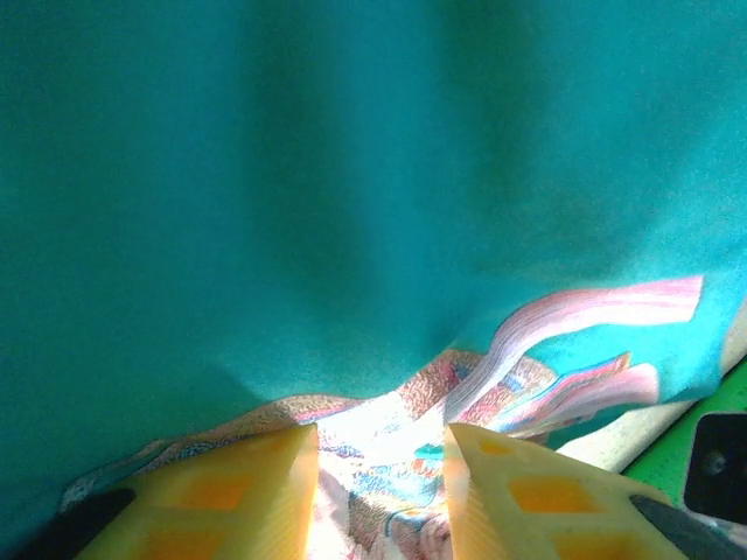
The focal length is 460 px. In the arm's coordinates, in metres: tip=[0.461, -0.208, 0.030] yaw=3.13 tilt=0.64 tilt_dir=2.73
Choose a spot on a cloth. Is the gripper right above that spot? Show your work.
Cloth: pixel (269, 203)
Going straight down, the gripper lands at: (361, 421)
Offset right in the picture ≈ -0.010 m
Offset up in the picture ≈ 0.055 m
Picture right, in the arm's axes = (cos(yaw), sin(yaw)) = (cos(3.13), sin(3.13)) = (-1.000, 0.012)
Picture up, in the arm's axes = (-sin(yaw), cos(yaw)) = (-0.012, -1.000)
Move = offset right × picture right + offset up × picture up = -0.010 × (-1.000, 0.012) + 0.055 × (-0.012, -1.000) = (0.009, -0.055) m
New position = tip + move = (0.461, -0.208) + (0.009, -0.055) = (0.470, -0.263) m
Distance to move = √(0.009² + (-0.055)²) = 0.056 m
Lined up (within 0.02 m)? 0.056 ≥ 0.02, so no
